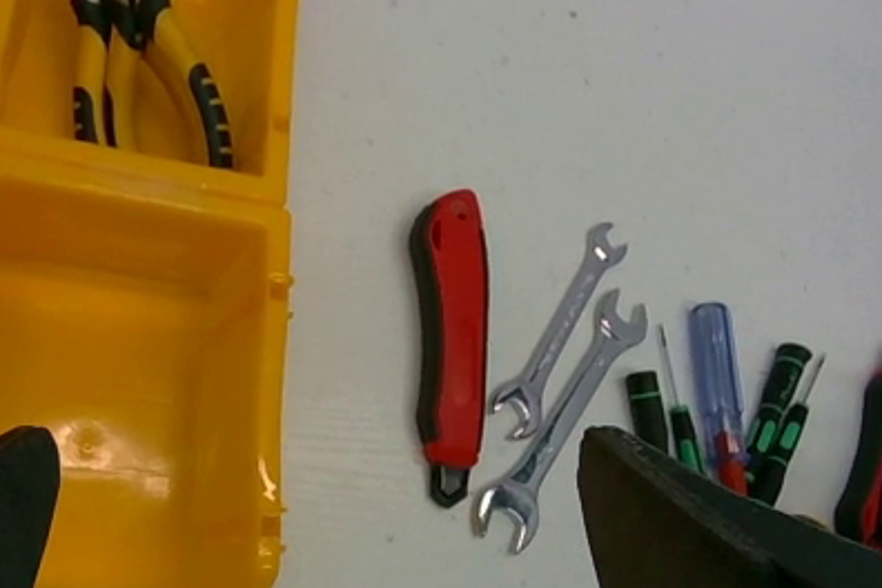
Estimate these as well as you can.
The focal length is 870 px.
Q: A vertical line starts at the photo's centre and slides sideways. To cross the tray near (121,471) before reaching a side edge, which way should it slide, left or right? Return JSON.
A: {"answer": "left"}
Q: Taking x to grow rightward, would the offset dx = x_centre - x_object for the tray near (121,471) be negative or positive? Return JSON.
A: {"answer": "positive"}
